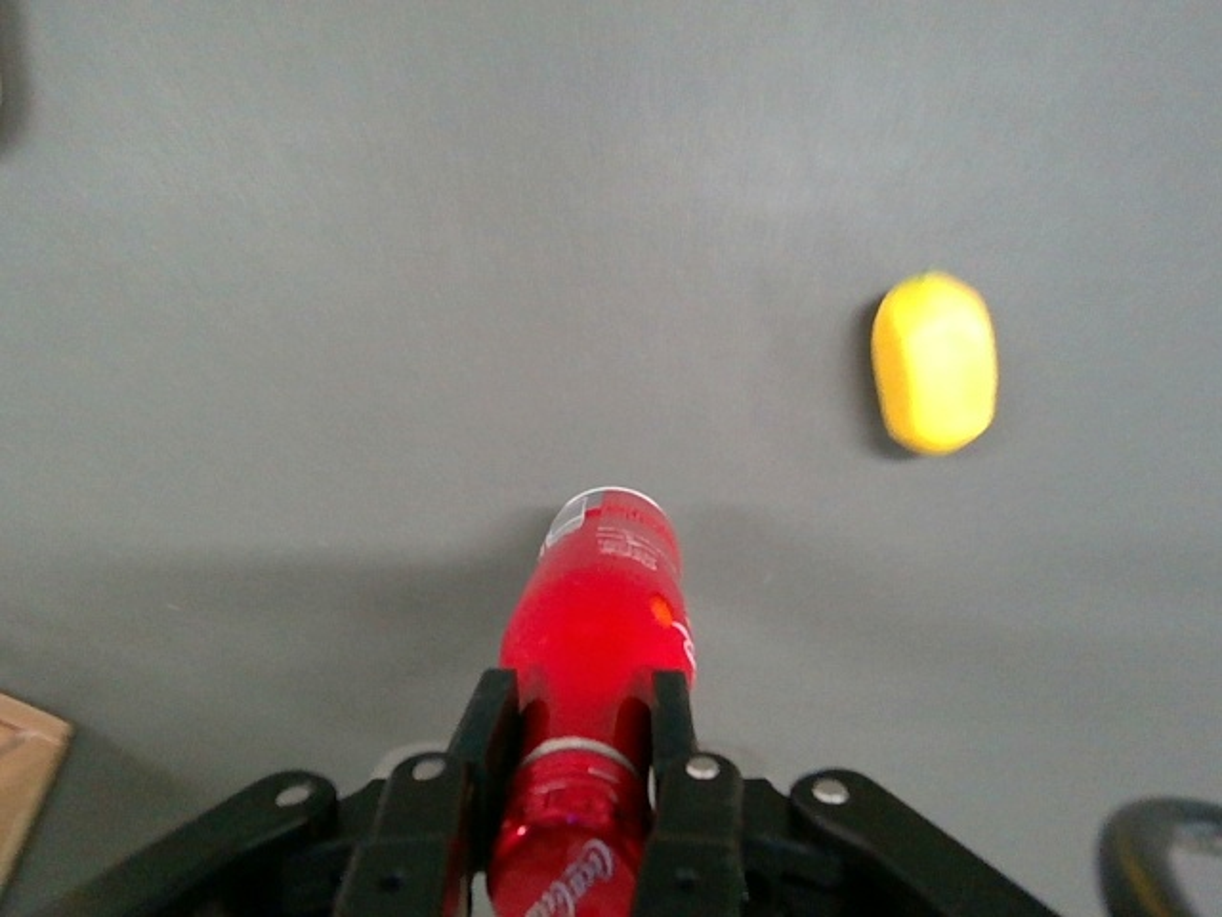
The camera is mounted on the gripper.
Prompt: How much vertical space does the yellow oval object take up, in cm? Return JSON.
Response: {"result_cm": 4.5}

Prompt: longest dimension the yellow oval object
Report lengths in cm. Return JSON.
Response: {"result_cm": 8.6}

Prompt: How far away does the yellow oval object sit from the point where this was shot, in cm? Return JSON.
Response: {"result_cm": 33.2}

